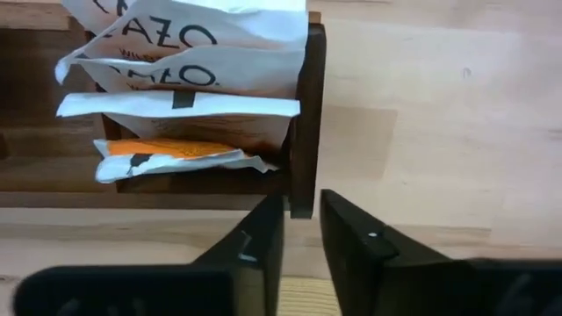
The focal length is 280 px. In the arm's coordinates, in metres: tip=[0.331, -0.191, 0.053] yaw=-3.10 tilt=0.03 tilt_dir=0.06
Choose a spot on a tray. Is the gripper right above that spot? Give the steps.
Tray: pixel (306, 114)
Where the gripper would land: (305, 194)
Offset right in the picture ≈ -0.001 m
Offset up in the picture ≈ 0.034 m
Picture right, in the arm's axes = (cos(yaw), sin(yaw)) = (cos(-3.10), sin(-3.10)) = (-0.999, -0.042)
Picture up, in the arm's axes = (-sin(yaw), cos(yaw)) = (0.042, -0.999)
Move = offset right × picture right + offset up × picture up = -0.001 × (-0.999, -0.042) + 0.034 × (0.042, -0.999) = (0.002, -0.034) m
Target = tip + move = (0.331, -0.191) + (0.002, -0.034) = (0.333, -0.225) m
Length of the move = √(0.002² + (-0.034)²) = 0.034 m
Lined up (within 0.02 m)? 0.034 ≥ 0.02, so no
